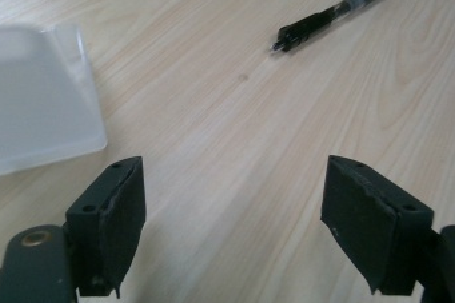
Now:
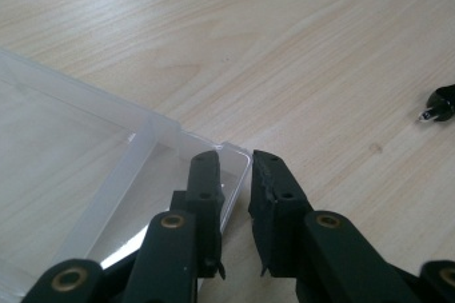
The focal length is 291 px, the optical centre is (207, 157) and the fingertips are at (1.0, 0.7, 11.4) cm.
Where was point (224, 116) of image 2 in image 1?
[120, 76]
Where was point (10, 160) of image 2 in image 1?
out of view
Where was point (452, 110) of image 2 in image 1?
[292, 40]
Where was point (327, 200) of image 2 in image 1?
[209, 120]
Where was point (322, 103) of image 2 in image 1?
[197, 54]
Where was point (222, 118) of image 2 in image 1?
[118, 77]
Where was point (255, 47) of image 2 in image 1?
[137, 23]
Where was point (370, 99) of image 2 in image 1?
[234, 45]
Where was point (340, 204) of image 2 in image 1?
[219, 121]
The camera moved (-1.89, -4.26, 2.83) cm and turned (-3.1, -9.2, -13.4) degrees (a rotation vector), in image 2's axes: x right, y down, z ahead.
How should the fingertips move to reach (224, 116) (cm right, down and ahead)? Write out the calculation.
Match in image 1: (120, 76)
Lens distortion: small
With the camera's turn undone = (120, 76) rotated by (3.1, 9.2, 13.4) degrees = (190, 49)
Disparity in y = 49 - 116 = -67 px
Pixels from centre = 49 - 157 = -108 px
Depth = (focal length * move down - pixels from centre * move ahead) / disparity = (291 * (-4.26) - (-108) * 2.83) / (-67) = (-1239.66 - (-305.64)) / (-67) = -934.02 / (-67) = 13.9 cm
Right of the camera = (x - centre x) * depth / focal length = (224 - 207) * 13.9 / 291 = 0.8 cm
Down from the camera = (y - centre y) * depth / focal length = (116 - 157) * 13.9 / 291 = -2.0 cm
Offset = (right, down, depth) - fingertips = (0.8, -2.0, 13.9) - (1.0, 0.7, 11.4) = (-0.2, -2.7, 2.5) cm
Between the fingers? no
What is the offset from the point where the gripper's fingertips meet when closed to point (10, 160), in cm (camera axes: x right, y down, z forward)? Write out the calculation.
Match in image 1: out of view, so can't triangulate
Depth by eye ≈ 12.3 cm
Right of the camera = (x - centre x) * depth / focal length = (10 - 207) * 12.3 / 291 = -8.3 cm
Down from the camera = (y - centre y) * depth / focal length = (160 - 157) * 12.3 / 291 = 0.1 cm
Offset = (right, down, depth) - fingertips = (-8.3, 0.1, 12.3) - (1.0, 0.7, 11.4) = (-9.3, -0.6, 0.9) cm
Between the fingers? no
